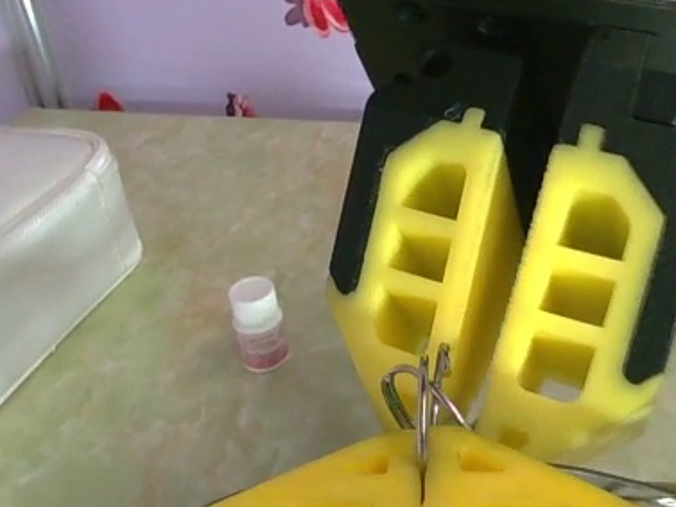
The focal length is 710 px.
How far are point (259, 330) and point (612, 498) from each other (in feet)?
1.127

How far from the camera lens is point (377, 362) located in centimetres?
12.3

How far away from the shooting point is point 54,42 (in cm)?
85.0

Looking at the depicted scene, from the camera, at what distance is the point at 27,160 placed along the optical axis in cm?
48.6

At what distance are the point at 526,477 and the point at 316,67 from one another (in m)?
0.719

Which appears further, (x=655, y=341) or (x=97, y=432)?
(x=97, y=432)

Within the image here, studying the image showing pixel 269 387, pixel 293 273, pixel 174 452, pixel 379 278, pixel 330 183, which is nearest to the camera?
pixel 379 278

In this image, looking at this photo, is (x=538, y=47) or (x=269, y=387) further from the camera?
(x=269, y=387)

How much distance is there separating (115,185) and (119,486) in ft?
0.704

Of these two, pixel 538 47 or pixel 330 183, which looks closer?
pixel 538 47

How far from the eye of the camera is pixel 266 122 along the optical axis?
741 mm

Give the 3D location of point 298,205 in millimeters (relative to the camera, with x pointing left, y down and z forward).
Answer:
(31, -41, 586)

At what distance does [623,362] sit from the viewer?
0.345ft

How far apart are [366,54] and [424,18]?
2.1 cm

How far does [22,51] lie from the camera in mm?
843

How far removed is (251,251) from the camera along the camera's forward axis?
1.751 ft

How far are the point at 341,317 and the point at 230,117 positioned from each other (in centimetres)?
66.2

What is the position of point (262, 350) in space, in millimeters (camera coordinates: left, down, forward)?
(42, 55, 415)

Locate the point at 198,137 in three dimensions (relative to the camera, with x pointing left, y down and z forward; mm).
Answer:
(140, -119, 726)

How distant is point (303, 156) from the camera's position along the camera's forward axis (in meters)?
0.661

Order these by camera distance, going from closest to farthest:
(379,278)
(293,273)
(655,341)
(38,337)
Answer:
(655,341) < (379,278) < (38,337) < (293,273)

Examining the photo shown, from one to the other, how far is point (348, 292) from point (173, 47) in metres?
0.744

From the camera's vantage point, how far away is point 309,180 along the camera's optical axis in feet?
2.039
